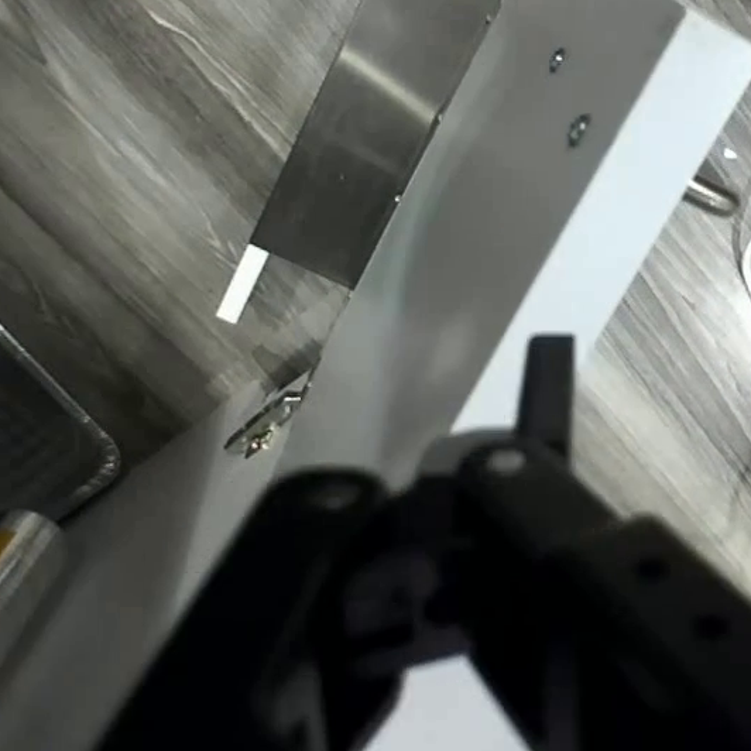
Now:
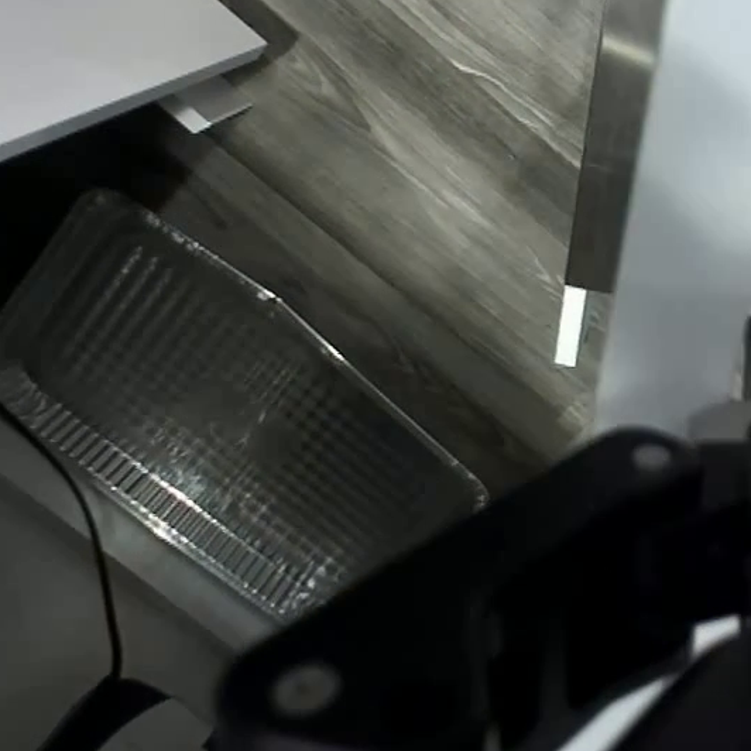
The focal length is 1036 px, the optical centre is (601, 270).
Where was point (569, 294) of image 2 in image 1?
[245, 263]
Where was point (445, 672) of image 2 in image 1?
on the gripper
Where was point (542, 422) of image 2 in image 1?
[189, 387]
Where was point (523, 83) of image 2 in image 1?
[222, 49]
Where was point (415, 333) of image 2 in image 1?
[64, 282]
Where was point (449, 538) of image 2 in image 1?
on the gripper
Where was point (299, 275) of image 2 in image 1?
out of view
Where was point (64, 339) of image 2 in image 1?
out of view
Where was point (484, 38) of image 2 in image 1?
out of view
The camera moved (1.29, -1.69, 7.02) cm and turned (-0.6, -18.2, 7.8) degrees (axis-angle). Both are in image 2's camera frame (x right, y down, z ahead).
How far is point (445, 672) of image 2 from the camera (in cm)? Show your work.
Match in image 1: it moves with the camera, so can't triangulate
Depth ≈ 8.9 cm
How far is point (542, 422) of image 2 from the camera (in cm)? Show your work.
Match in image 1: (189, 387)
Lens distortion: small
Without the rotation = (189, 387) rotated by (0.6, 18.2, -7.8) degrees = (554, 398)
Parallax in y = 398 - 422 = -24 px
Pixels from centre = 398 - 270 = 128 px
Depth = (focal length · move down - pixels from centre · move ahead) / parallax = (1036 · (-1.69) - 128 · 7.02) / (-24) = (-1750.84 - 898.56) / (-24) = -2649.4 / (-24) = 110.4 cm
